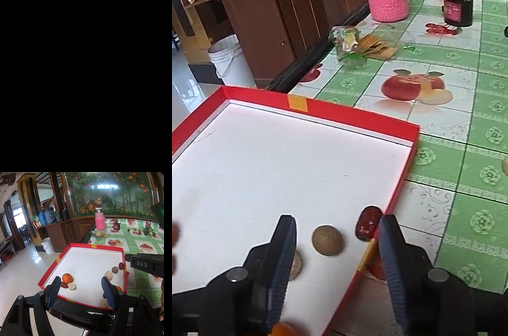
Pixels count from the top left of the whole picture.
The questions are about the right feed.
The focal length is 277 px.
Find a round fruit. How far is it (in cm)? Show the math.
Position in the image: (327, 240)
Edges: (311, 240), (344, 240)
Apparent size = 344 - 311 = 33 px
True size ≈ 2.4 cm
Depth = focal length × true size / apparent size = 277 × 2.4 / 33 = 20.1 cm
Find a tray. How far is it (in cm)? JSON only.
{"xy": [385, 123], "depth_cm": 25.3}
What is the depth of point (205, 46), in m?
1.88
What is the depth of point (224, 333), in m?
0.05
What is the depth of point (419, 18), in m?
0.48
